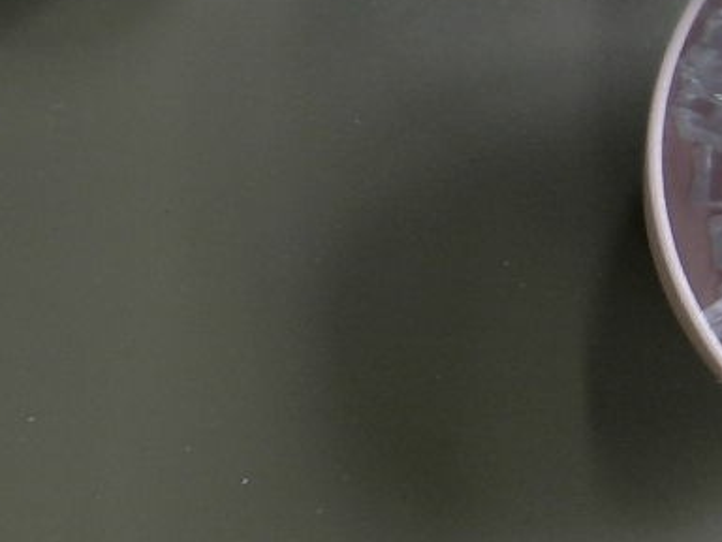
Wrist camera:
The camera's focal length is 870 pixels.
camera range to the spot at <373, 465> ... 0.33m.
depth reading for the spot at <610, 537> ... 0.32m.
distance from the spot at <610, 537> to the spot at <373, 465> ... 0.09m.
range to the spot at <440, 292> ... 0.33m.
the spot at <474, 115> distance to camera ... 0.34m.
